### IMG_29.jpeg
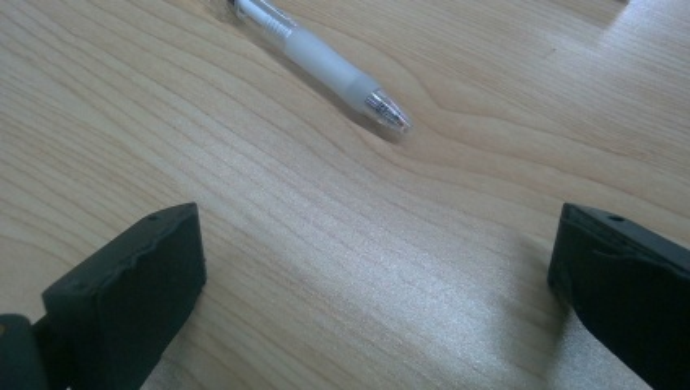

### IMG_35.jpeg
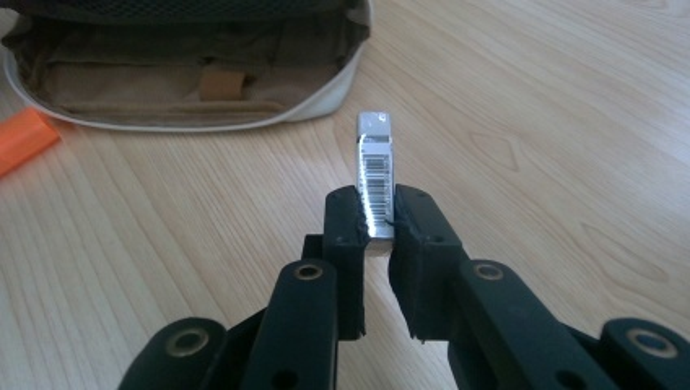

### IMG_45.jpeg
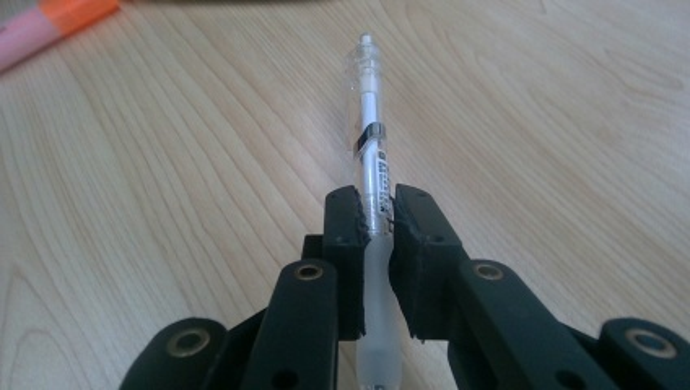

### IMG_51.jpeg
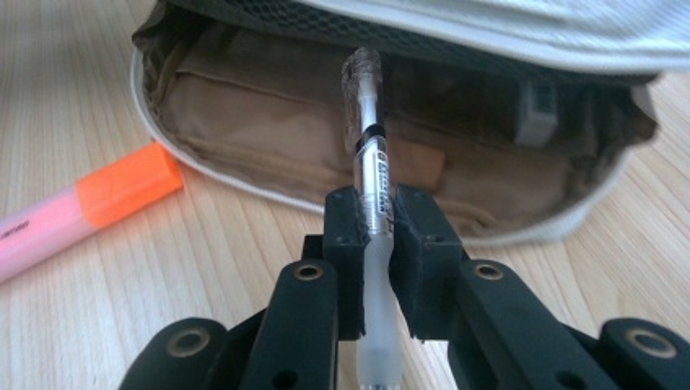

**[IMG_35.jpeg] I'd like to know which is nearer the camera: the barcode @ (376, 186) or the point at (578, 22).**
the barcode @ (376, 186)

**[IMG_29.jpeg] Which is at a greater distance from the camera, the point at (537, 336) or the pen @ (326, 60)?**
the pen @ (326, 60)

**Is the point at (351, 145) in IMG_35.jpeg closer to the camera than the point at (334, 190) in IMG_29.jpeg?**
no

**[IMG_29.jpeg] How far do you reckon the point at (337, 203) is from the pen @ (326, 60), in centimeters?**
5.1 cm

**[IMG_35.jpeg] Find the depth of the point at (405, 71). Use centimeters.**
21.6 cm

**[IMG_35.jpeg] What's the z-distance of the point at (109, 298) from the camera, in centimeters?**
16.0 cm

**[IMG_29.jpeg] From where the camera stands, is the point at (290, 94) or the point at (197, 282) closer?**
the point at (197, 282)

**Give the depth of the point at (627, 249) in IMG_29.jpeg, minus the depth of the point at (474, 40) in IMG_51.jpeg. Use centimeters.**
-3.0 cm

